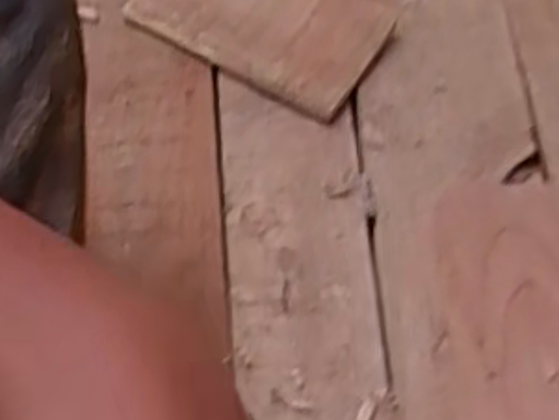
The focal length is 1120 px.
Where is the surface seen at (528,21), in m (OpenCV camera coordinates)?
(0.136, -0.103, 0.621)

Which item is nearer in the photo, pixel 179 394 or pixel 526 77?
pixel 179 394

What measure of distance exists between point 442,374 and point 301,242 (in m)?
0.095

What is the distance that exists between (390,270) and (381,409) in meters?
0.069

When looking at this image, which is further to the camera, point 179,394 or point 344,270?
point 344,270

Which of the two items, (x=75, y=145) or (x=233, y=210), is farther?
(x=233, y=210)

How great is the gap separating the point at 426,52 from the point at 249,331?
0.602 feet

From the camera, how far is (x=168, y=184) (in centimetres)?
55.9

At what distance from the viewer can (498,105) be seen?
23.30 inches

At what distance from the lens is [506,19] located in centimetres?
62.2

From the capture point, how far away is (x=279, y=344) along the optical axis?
0.524 meters

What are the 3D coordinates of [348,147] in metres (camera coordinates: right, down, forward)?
(0.035, -0.032, 0.572)

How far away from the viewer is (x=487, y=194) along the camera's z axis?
0.547 metres

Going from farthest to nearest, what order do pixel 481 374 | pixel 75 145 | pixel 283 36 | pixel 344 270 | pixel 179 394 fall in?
1. pixel 283 36
2. pixel 344 270
3. pixel 481 374
4. pixel 75 145
5. pixel 179 394

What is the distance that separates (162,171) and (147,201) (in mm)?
18

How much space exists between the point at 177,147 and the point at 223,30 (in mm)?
79

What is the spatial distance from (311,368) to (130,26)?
21.2 cm

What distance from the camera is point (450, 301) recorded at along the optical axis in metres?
0.513

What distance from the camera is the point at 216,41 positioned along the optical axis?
60.1 centimetres

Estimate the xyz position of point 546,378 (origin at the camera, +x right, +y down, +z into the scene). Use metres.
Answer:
(0.112, 0.071, 0.480)

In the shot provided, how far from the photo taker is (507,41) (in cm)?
61.4

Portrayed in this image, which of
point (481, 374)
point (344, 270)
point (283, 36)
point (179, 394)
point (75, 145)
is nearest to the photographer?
point (179, 394)

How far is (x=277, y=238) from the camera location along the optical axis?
1.804 ft
